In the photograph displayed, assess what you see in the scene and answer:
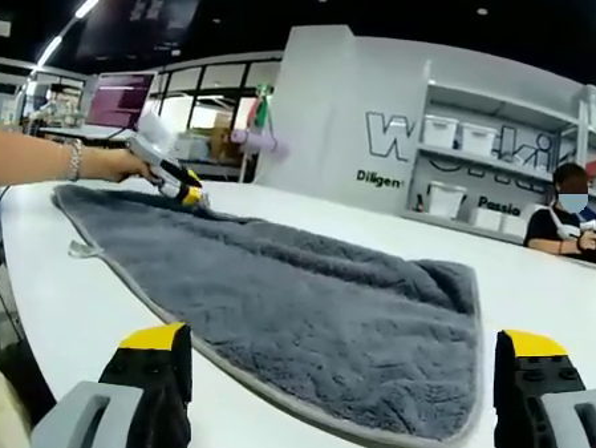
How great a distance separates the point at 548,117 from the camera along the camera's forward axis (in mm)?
1571

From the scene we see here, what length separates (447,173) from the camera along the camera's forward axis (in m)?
2.46

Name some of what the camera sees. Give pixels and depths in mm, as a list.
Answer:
- grey towel (295, 299): 249 mm

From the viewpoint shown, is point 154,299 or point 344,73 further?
point 344,73

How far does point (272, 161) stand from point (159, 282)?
2.98 meters

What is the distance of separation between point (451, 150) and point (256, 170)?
2111mm

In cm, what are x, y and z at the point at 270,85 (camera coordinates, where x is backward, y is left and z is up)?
(-381.0, 46.5, 202.8)

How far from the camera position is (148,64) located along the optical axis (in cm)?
79.4

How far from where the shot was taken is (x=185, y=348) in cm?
9.7

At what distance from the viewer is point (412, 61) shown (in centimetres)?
248.6

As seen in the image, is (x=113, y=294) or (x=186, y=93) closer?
(x=113, y=294)

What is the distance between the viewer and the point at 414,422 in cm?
11.1

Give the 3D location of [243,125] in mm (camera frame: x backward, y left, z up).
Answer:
(-4104, 871, 1491)

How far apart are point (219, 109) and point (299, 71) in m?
1.96

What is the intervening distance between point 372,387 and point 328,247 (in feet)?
0.67

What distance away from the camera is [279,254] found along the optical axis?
1.096 feet

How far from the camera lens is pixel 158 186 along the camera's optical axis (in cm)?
45.2

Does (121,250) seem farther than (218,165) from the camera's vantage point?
No
